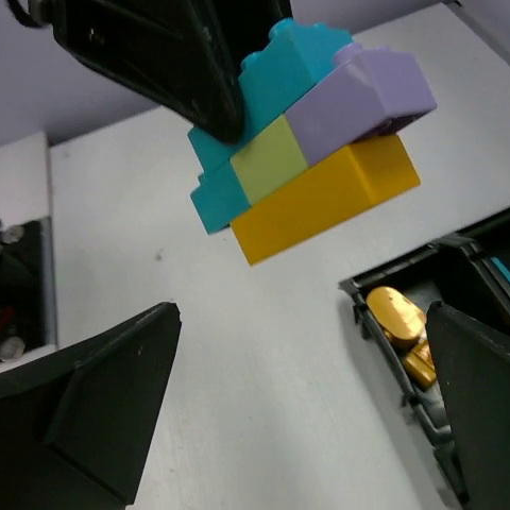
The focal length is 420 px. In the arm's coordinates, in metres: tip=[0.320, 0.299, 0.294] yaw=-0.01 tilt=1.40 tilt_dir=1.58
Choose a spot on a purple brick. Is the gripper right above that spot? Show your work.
Purple brick: pixel (375, 92)
Going straight down, the gripper lands at: (338, 432)
Gap right in the picture ≈ 0.028 m
Gap up in the picture ≈ 0.034 m
Picture right, in the arm's axes = (cos(yaw), sin(yaw)) = (cos(-0.01), sin(-0.01)) = (1.000, -0.010)
Picture up, in the arm's axes = (-sin(yaw), cos(yaw)) = (0.010, 1.000)
Move = gap right · picture right + gap up · picture up = 0.028 · (1.000, -0.010) + 0.034 · (0.010, 1.000) = (0.028, 0.034) m
Target = tip + move = (0.320, 0.299) + (0.028, 0.034) = (0.348, 0.333) m
Distance to move = √(0.028² + 0.034²) = 0.044 m
Lined up (within 0.02 m)? 0.044 ≥ 0.02, so no
